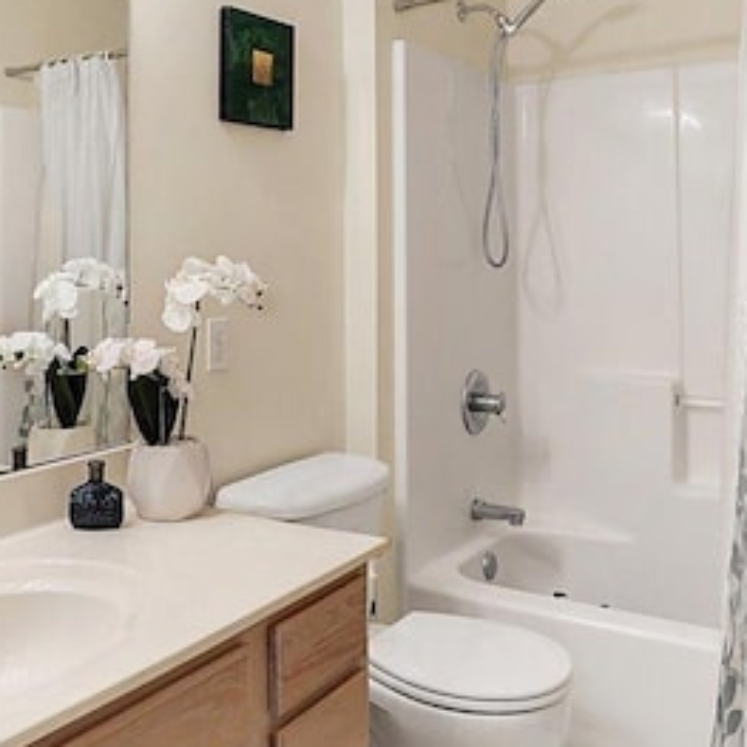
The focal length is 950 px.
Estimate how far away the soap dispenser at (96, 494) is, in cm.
170.3
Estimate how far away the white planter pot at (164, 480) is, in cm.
178.4
